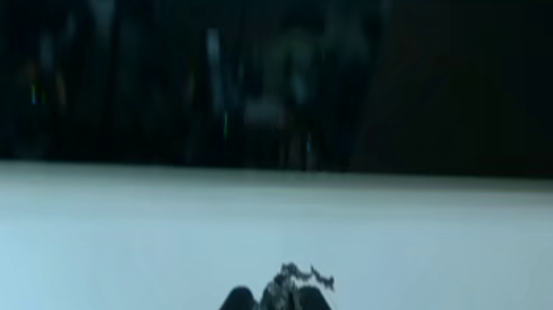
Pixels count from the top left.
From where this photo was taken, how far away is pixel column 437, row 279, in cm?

Roughly 74.8 centimeters.

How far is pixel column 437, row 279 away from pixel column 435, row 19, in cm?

39.3 centimeters or so.

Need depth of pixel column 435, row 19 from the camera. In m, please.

Approximately 0.786 meters.

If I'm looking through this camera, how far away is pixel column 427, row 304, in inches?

Roughly 29.7 inches from the viewpoint.

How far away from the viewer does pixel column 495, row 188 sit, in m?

The depth is 0.794 meters.

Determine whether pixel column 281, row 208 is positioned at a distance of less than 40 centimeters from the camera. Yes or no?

No.

